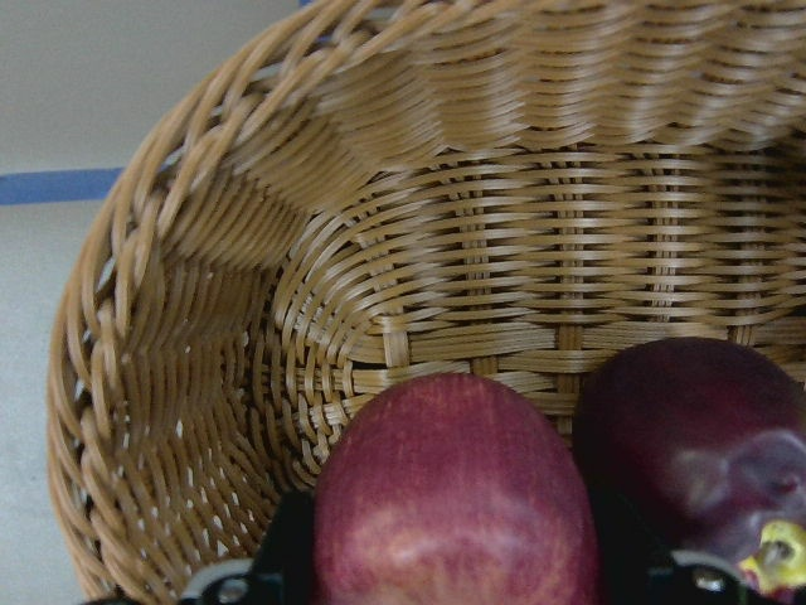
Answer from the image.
Vertically, in the tool's frame, how far is it from the tool tip's line to the apple seen at column 451, row 498? (Unit: centimetres) Return JSON. Count down as positive.

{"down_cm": -2.4}

